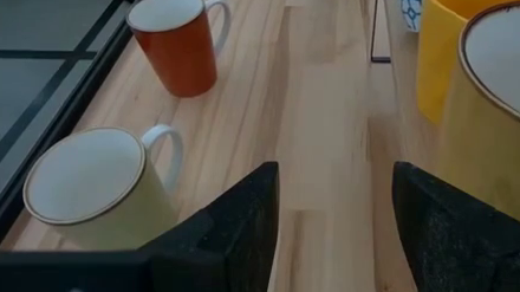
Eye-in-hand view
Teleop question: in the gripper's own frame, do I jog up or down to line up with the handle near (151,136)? Down.
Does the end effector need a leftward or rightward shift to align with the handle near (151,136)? Left.
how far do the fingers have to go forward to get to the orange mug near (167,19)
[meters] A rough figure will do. ~0.37 m.
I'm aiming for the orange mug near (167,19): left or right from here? Left.
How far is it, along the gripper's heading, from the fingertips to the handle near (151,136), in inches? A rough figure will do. ~9 in.
